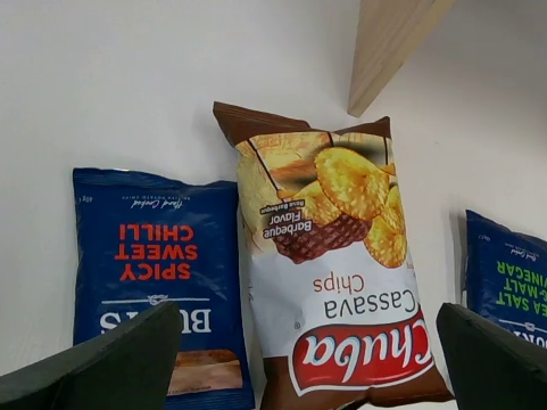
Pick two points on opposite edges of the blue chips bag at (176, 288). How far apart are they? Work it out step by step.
True size ≈ 12.1 cm
Edges: (76, 297), (238, 284)
Size in the image = √((238 - 76)² + (297 - 284)²) = 163 px
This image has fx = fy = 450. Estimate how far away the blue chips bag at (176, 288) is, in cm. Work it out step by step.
Depth = focal length · true size / size in the image = 450 · 12.1 / 163 = 33.4 cm
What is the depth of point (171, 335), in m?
0.137
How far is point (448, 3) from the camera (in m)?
0.344
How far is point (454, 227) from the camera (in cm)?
49.3
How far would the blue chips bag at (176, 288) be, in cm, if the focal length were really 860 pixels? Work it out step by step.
Depth = focal length · true size / size in the image = 860 · 12.1 / 163 = 63.8 cm
